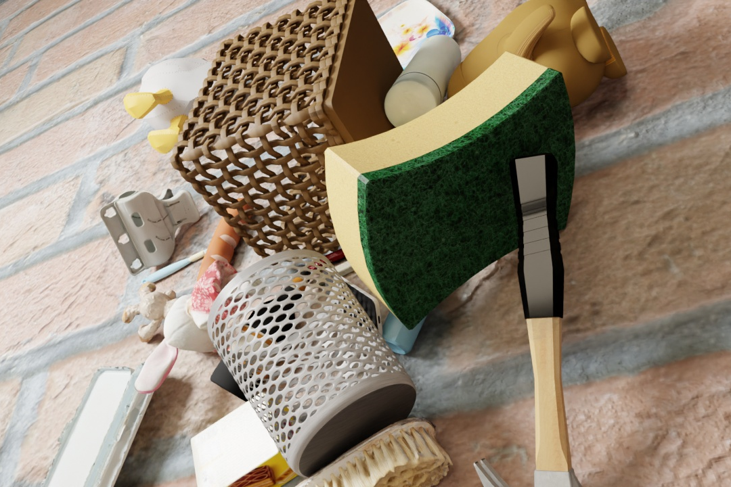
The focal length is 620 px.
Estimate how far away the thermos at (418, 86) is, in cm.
83.9
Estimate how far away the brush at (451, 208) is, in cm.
62.9
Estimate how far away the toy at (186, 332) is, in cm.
78.5
